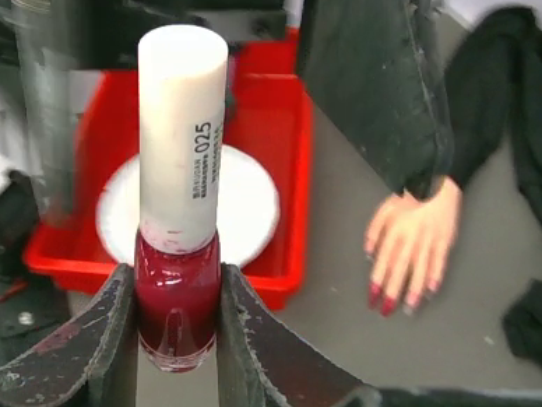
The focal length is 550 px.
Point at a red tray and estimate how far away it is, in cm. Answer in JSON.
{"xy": [271, 126], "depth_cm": 78.1}
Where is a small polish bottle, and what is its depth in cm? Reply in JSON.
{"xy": [185, 58], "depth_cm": 9.1}
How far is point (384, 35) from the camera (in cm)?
10.8
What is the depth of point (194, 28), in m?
0.096
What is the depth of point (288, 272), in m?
0.540
